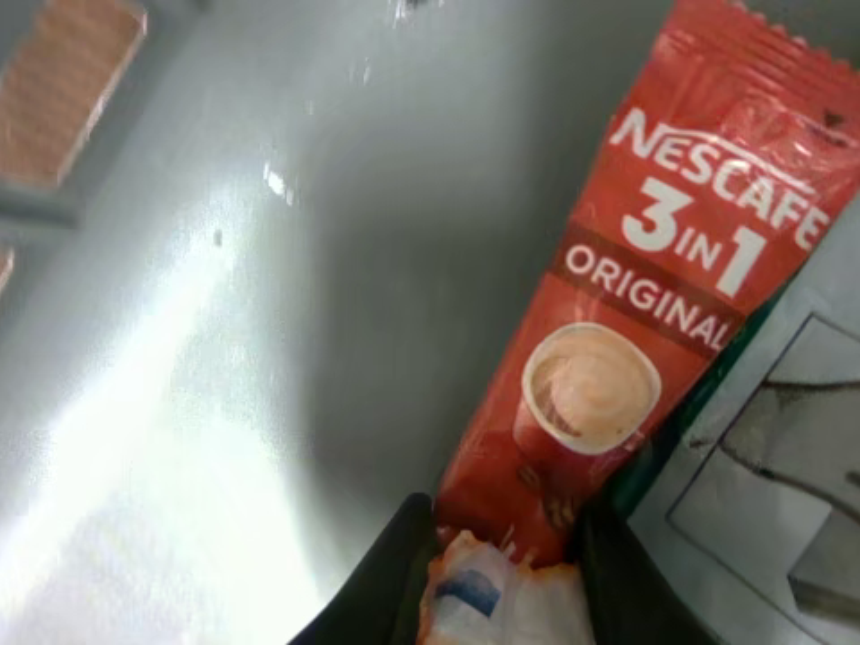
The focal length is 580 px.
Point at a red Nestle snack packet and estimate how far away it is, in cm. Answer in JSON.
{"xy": [756, 131], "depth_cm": 6.3}
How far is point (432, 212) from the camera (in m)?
0.095
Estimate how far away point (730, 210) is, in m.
0.065
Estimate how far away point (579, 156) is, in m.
0.092
